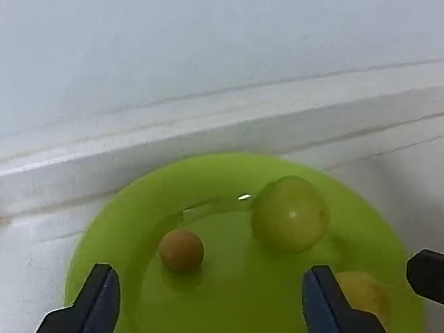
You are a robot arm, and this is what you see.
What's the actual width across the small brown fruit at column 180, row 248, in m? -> ~0.029 m
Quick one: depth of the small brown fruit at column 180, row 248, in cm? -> ~24.6 cm
